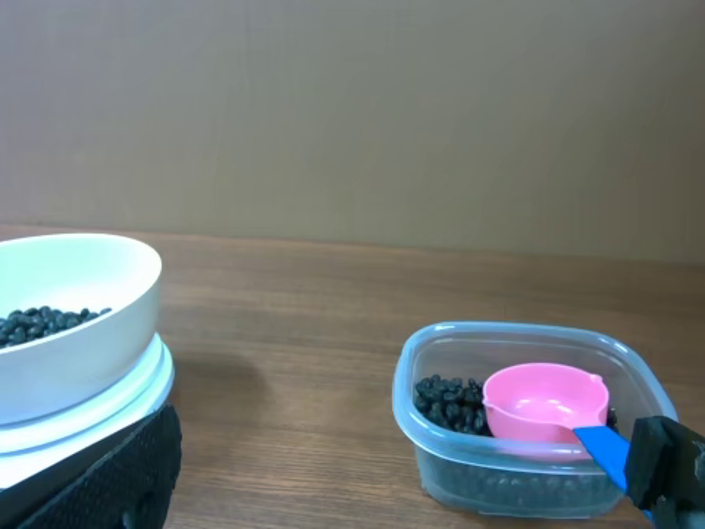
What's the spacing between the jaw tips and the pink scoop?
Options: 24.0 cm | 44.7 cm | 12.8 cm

24.0 cm

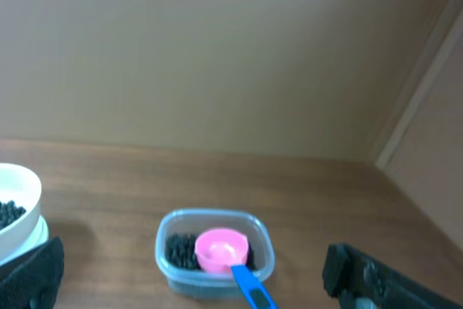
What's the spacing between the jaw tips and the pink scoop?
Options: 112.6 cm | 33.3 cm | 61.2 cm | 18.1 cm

33.3 cm

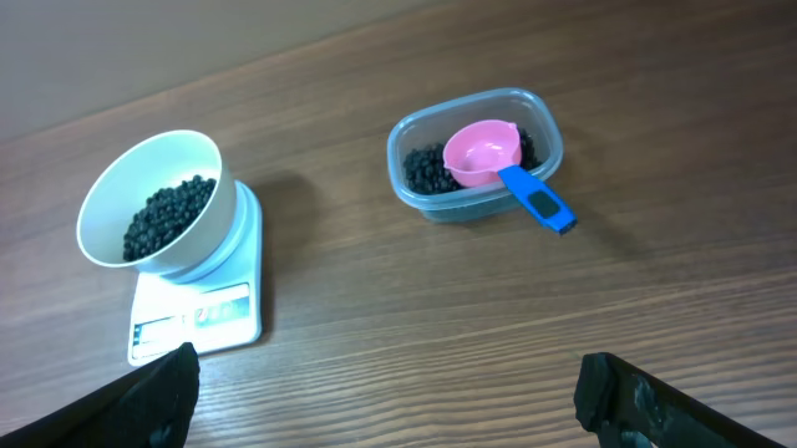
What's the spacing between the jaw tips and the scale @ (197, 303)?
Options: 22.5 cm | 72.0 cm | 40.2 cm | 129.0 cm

40.2 cm

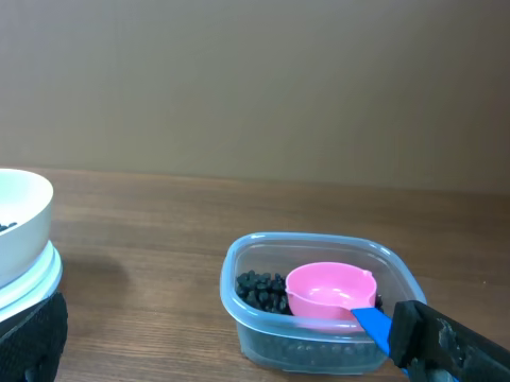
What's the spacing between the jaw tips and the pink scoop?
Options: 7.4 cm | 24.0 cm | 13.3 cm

24.0 cm

